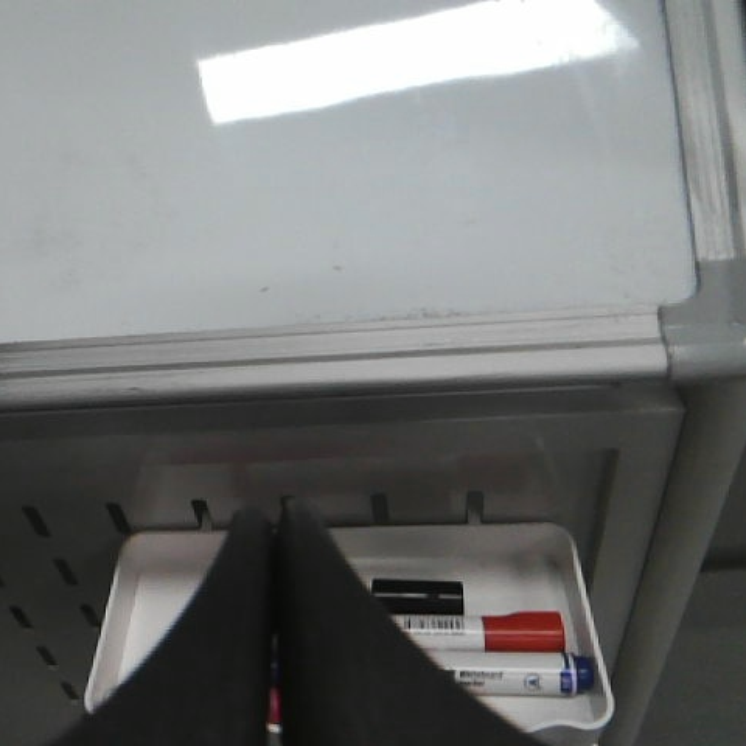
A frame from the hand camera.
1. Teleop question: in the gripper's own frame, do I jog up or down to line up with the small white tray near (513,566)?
You'd move down.
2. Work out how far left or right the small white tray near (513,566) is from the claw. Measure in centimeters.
Estimate: 10.5 centimeters right.
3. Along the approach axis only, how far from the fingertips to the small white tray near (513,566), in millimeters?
It's 180 millimeters.
